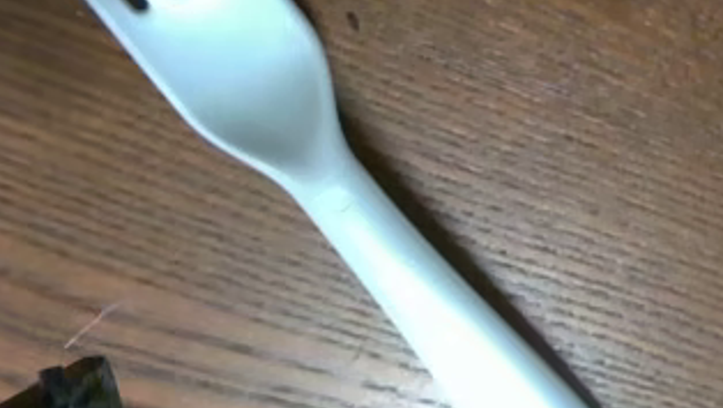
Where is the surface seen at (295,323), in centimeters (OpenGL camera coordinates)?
(-1.2, -2.2, -14.7)

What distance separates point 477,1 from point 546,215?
43 mm

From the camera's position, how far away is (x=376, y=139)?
13.3 centimetres

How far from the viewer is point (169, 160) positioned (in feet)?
0.437

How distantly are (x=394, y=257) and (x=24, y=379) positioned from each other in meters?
0.072

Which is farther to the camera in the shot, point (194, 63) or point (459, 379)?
point (459, 379)

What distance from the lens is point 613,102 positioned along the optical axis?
5.21 inches

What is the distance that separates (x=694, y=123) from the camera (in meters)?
0.134

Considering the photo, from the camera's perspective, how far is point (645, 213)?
0.141 metres

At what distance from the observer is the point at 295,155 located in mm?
125

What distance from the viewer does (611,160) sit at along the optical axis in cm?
13.7

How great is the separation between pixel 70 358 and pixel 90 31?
0.201ft

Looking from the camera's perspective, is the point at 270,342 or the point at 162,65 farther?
the point at 270,342

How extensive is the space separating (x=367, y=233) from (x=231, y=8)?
43 mm

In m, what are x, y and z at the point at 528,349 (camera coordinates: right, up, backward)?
(0.033, -0.028, -0.147)

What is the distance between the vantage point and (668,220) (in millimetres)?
142

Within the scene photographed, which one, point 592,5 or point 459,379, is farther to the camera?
point 459,379

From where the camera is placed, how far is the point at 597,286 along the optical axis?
0.147 meters

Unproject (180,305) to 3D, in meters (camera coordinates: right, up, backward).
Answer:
(-0.032, -0.018, -0.145)

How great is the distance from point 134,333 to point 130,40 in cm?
5.6

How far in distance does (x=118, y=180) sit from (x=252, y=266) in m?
0.028
